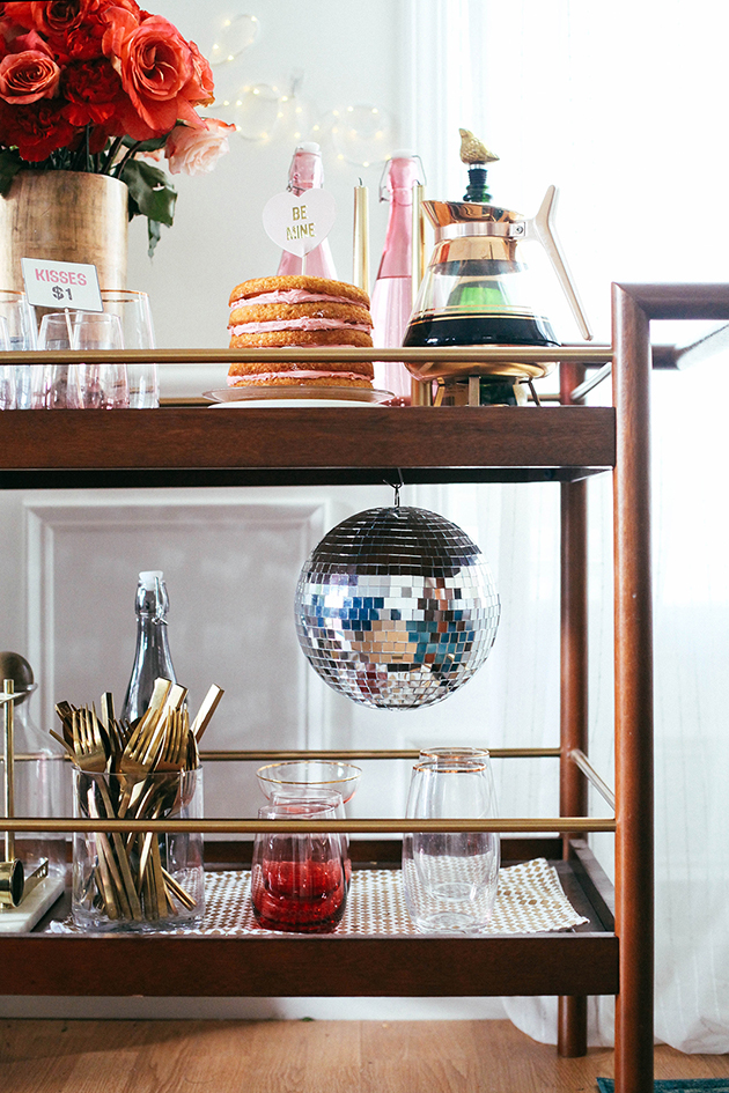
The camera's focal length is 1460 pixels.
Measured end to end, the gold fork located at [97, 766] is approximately 0.2 m.
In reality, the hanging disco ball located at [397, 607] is 0.2 m wide.
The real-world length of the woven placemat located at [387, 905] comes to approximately 0.5 m.
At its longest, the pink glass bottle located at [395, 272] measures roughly 0.3 m.
